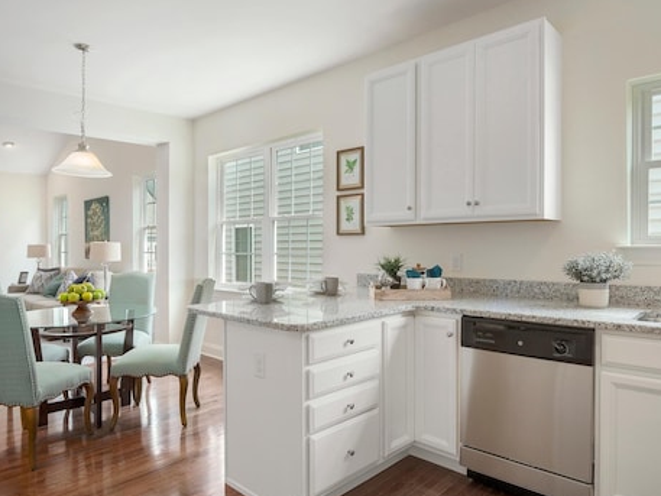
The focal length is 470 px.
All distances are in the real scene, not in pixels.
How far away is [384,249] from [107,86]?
9.90 ft

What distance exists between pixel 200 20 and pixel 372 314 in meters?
2.31

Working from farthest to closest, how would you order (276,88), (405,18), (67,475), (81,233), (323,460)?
(81,233)
(276,88)
(405,18)
(67,475)
(323,460)

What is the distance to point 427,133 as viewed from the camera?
2.90m

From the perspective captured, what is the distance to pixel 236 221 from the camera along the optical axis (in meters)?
5.10

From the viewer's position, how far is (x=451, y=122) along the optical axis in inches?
110

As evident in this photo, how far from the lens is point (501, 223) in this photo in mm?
2946

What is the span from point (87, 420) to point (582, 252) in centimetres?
324

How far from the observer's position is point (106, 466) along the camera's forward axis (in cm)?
268

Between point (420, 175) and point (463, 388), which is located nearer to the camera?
point (463, 388)

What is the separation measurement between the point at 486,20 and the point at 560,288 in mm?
1777

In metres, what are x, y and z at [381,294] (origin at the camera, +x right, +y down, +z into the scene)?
(0.31, 0.28, 2.84)

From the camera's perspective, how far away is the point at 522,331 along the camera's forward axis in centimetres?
224

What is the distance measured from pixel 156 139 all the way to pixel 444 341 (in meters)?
4.17

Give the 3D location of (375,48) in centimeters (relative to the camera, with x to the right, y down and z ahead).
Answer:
(35, -153, 359)

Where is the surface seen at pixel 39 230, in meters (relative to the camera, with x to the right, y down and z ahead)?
(-5.87, -0.35, 9.47)

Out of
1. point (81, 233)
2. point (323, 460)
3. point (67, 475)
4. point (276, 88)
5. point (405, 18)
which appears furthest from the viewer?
point (81, 233)

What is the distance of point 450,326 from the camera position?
2514 millimetres

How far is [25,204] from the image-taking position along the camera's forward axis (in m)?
9.30

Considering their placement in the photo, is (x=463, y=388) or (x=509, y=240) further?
(x=509, y=240)

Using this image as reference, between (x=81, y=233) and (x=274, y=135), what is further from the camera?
(x=81, y=233)

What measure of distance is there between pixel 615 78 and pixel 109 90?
4.20 meters

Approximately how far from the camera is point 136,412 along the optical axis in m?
3.55
